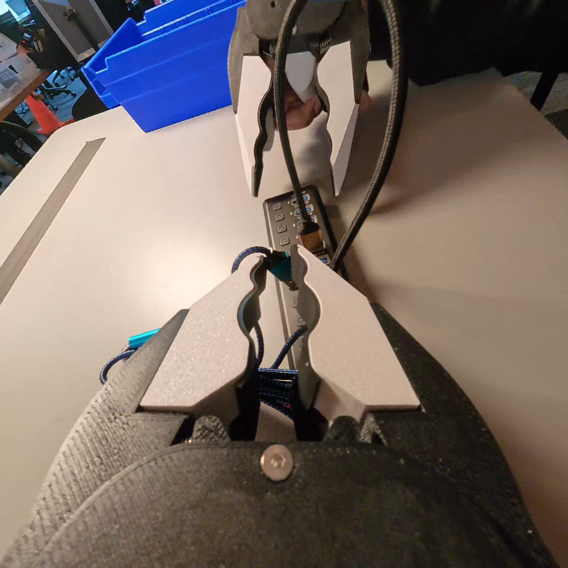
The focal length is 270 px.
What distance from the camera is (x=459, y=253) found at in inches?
7.50

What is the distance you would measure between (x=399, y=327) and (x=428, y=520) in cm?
5.2

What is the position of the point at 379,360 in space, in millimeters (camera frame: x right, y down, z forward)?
(27, 22, 76)

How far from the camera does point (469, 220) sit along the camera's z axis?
20.1cm

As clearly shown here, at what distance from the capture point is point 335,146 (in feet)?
0.67

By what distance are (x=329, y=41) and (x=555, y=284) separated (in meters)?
0.22

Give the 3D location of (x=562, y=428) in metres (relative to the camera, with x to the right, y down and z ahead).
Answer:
(0.133, 0.068, 0.131)

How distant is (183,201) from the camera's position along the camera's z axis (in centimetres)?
31.0

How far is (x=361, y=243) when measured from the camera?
0.21 metres

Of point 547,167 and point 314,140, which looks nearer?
point 547,167

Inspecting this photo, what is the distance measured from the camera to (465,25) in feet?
0.82

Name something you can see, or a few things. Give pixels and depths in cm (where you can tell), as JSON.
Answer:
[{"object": "teal USB plug", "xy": [281, 268], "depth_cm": 14.4}, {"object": "dark strip", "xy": [45, 212], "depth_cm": 38.6}, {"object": "black braided cable", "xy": [397, 103]}]

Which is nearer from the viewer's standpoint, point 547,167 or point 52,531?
point 52,531

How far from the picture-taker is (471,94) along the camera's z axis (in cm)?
27.4

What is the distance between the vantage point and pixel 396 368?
0.07 meters

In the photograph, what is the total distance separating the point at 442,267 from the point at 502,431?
0.326 feet

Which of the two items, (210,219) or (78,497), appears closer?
(78,497)

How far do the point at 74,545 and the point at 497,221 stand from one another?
0.26m
